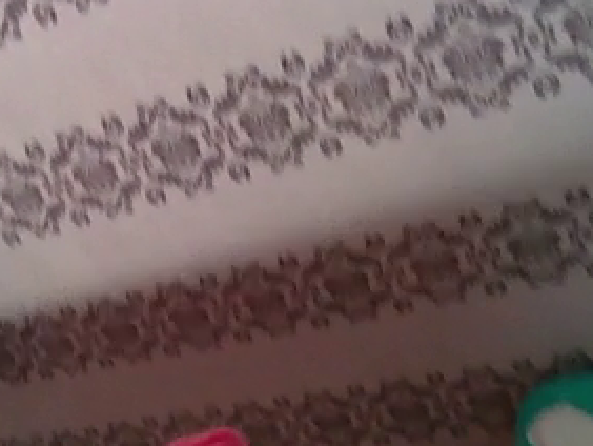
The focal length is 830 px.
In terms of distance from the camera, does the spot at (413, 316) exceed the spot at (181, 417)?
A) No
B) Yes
A)

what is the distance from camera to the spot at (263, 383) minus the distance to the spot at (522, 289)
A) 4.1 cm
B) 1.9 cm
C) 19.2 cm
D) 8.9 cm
D)

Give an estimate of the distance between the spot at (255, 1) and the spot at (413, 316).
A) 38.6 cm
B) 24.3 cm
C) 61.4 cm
B)

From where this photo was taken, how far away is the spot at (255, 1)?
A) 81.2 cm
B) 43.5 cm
B)

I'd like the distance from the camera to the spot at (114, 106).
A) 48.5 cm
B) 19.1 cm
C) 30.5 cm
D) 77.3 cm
A)

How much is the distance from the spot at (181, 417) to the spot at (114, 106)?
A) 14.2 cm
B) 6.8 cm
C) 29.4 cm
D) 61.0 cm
C)

